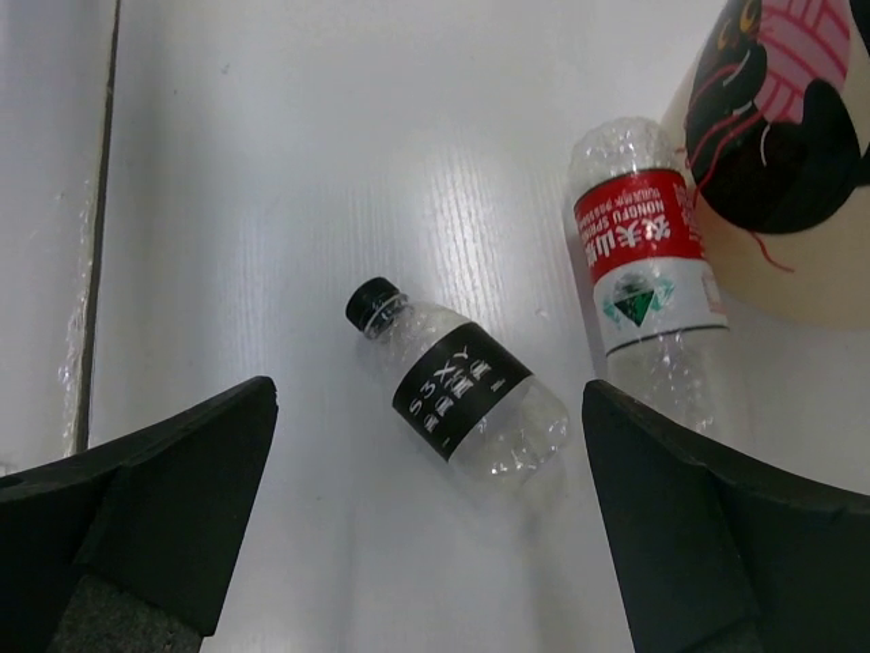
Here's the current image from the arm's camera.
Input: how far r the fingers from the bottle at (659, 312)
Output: That's about 15 centimeters.
